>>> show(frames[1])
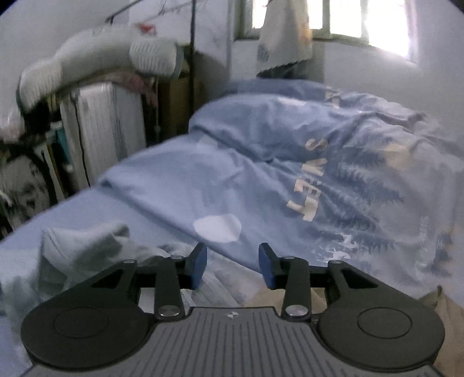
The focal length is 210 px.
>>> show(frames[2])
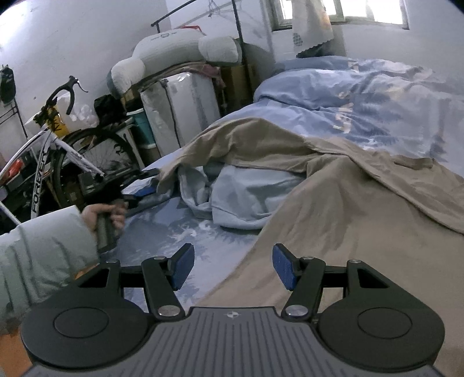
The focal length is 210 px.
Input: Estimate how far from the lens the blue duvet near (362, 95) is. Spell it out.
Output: sixty-eight centimetres
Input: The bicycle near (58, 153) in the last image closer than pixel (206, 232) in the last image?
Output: no
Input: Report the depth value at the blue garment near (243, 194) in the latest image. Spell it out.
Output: forty-three centimetres
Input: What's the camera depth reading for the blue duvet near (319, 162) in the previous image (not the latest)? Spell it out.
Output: fifty-two centimetres
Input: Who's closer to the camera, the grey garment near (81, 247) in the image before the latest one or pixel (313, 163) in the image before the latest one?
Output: the grey garment near (81, 247) in the image before the latest one
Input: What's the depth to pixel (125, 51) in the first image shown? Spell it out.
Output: sixty-eight centimetres
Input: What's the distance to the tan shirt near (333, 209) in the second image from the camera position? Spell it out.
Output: thirty-five centimetres
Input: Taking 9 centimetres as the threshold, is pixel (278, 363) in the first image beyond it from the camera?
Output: no
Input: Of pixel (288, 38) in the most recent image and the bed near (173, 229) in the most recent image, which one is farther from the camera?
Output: pixel (288, 38) in the most recent image
